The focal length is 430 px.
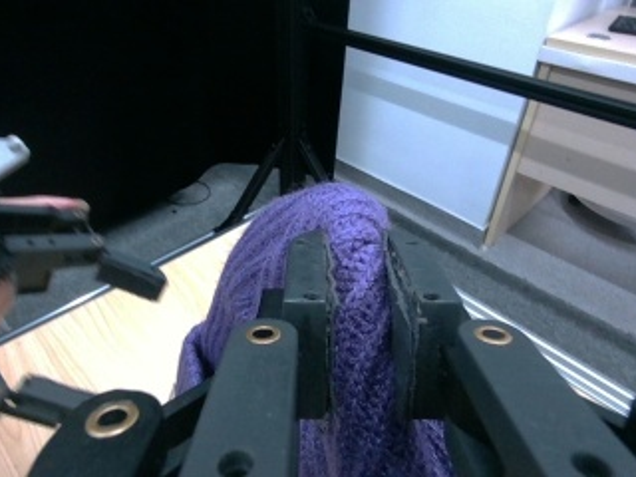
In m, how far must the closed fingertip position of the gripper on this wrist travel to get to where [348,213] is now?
0.019

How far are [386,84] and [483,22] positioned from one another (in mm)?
408

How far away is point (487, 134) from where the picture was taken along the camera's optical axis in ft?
4.540

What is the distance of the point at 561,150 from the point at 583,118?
0.109 m

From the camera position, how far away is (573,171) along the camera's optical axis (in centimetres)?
127.6

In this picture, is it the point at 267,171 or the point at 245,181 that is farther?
the point at 245,181

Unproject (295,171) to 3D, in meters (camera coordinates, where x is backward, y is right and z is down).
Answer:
(-1.665, -0.089, -0.256)

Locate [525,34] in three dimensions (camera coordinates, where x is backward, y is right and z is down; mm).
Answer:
(-1190, 575, -565)

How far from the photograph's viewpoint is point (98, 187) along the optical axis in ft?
4.994

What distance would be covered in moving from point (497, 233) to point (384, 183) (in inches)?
19.29

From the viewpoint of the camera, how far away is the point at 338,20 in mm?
1334

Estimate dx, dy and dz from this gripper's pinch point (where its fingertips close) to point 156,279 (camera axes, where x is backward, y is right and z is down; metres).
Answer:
(-0.149, -0.107, 0.018)

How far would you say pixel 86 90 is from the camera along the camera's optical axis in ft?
4.357

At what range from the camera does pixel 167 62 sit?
1475 mm

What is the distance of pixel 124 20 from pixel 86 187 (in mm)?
563

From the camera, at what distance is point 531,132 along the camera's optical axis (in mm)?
1313

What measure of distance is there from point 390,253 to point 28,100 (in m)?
1.464

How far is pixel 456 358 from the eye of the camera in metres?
0.069

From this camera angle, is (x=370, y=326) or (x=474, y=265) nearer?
(x=370, y=326)

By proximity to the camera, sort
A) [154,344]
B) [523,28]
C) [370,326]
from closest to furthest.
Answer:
[370,326] → [154,344] → [523,28]

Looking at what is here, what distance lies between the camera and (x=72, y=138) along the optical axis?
53.99 inches

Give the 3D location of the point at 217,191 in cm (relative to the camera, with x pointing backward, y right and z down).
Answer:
(-190.5, -44.3, -20.6)

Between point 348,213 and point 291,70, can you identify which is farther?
point 291,70

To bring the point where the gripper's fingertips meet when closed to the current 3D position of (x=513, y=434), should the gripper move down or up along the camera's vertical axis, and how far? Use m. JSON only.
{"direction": "down", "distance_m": 0.017}

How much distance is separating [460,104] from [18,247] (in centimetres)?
140.7

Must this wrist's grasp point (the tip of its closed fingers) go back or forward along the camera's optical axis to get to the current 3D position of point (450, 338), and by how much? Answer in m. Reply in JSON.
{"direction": "back", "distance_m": 0.035}

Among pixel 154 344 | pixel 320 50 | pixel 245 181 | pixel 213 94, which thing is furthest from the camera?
pixel 245 181
